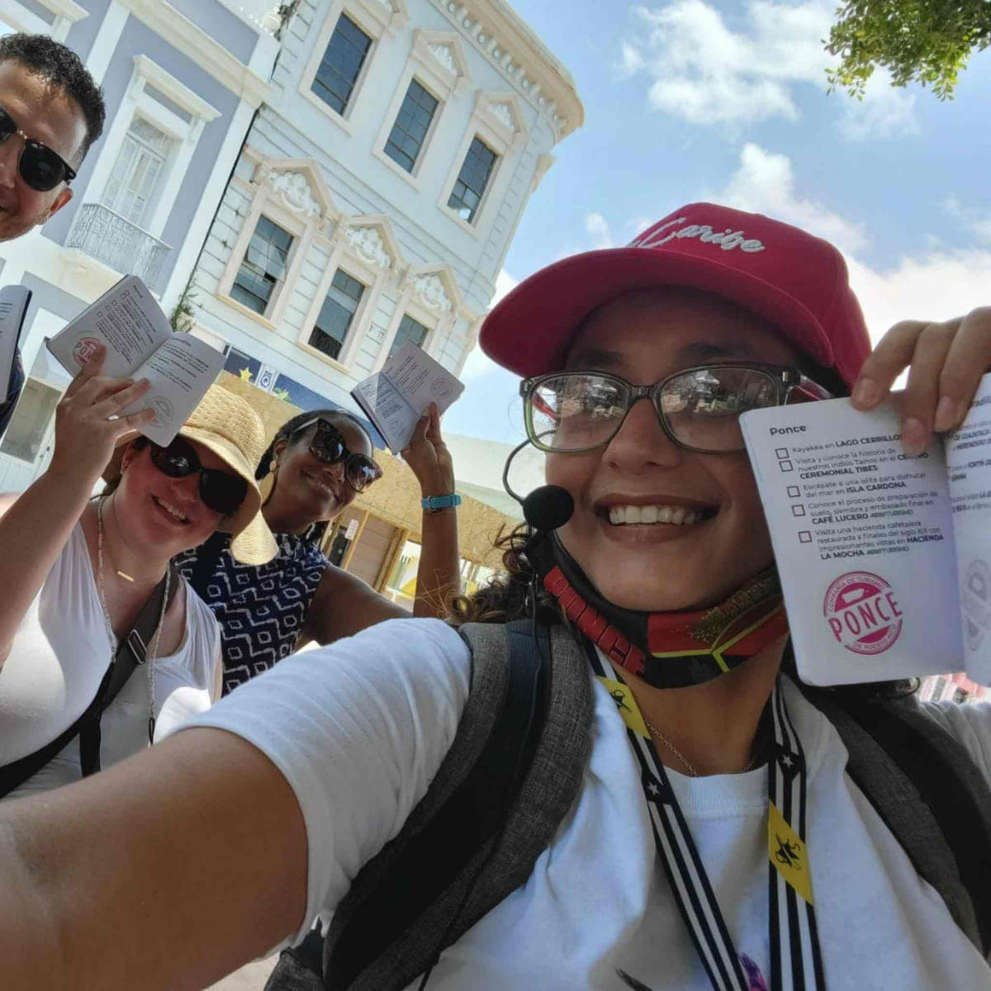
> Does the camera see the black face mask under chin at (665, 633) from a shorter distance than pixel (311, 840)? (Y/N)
N
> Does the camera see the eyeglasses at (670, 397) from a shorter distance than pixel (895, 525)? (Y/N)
N
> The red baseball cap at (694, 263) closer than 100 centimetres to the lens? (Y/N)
Y
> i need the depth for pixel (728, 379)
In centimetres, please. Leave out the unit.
59.8
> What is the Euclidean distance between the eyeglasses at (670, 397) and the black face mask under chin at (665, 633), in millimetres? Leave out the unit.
127
